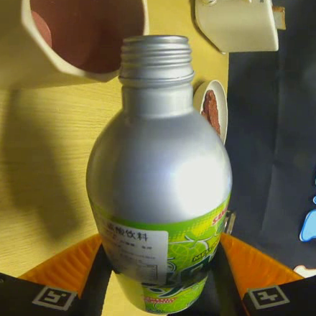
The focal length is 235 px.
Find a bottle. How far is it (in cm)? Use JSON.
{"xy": [159, 169], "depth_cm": 7.8}
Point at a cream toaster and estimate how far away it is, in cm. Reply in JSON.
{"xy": [238, 16], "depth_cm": 41.5}
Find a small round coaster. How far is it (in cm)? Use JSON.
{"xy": [213, 107], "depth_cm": 58.8}
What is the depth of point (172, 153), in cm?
8.0
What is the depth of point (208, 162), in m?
0.085
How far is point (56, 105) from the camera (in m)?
0.238
